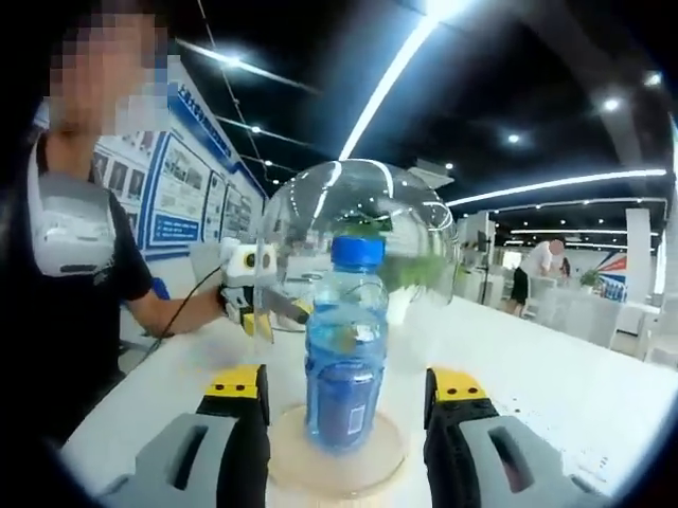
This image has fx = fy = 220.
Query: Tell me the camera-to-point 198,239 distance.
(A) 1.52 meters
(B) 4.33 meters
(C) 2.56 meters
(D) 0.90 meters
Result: C
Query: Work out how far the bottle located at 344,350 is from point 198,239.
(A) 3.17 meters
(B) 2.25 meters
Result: A
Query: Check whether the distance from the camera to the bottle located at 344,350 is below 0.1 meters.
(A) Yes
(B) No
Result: B
